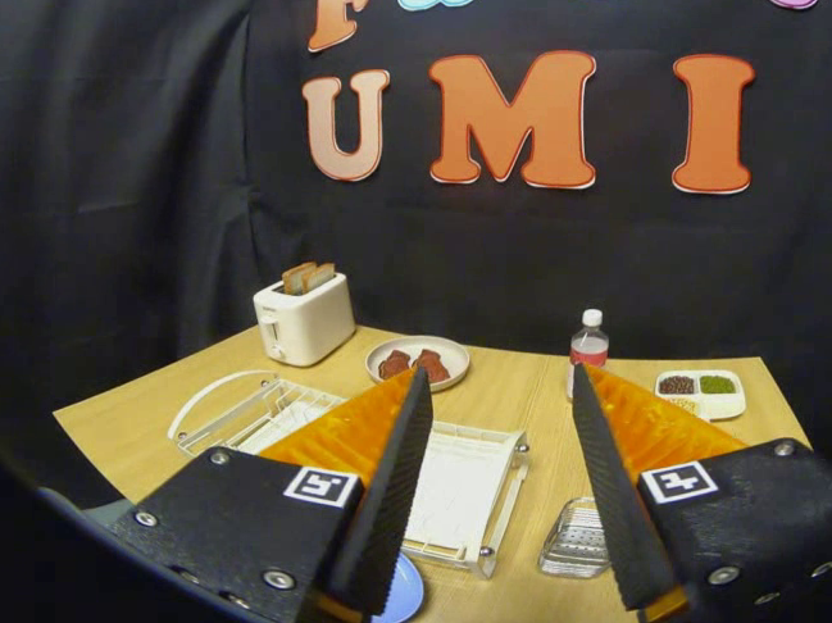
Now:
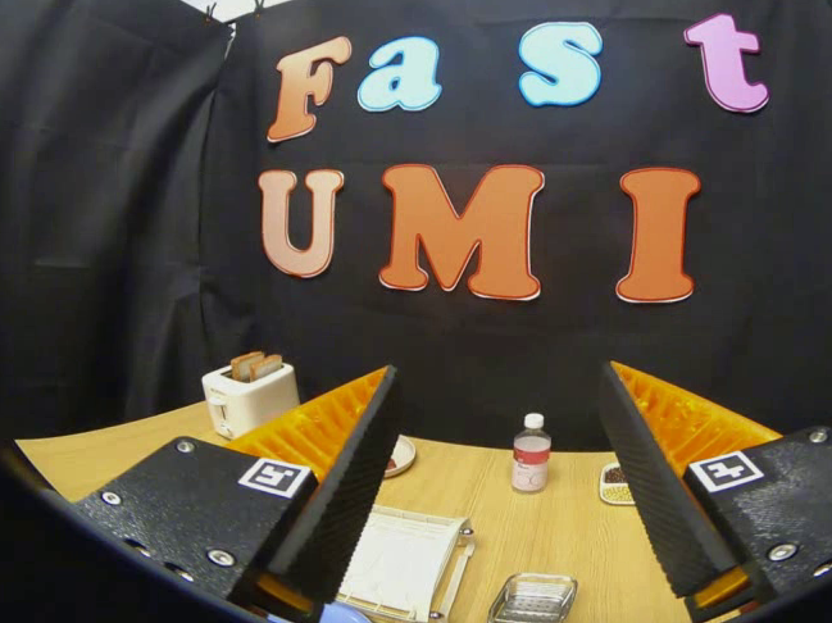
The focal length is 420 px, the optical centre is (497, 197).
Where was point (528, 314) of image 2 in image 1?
[584, 204]
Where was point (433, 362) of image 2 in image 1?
[489, 257]
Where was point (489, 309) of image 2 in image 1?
[543, 199]
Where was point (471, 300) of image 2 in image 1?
[525, 190]
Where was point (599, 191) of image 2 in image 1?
[652, 76]
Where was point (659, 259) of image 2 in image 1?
[716, 147]
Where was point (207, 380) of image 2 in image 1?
[258, 298]
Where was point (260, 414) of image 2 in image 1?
[314, 332]
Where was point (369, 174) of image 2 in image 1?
[415, 70]
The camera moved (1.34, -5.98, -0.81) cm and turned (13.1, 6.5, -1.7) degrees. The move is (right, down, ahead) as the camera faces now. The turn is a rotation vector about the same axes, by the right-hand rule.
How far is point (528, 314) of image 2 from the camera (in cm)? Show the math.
In image 1: (584, 204)
Lens distortion: too large to triangulate
Depth ~ 77.4 cm
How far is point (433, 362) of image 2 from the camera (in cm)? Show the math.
In image 1: (489, 257)
Lens distortion: too large to triangulate
Depth ~ 80.3 cm
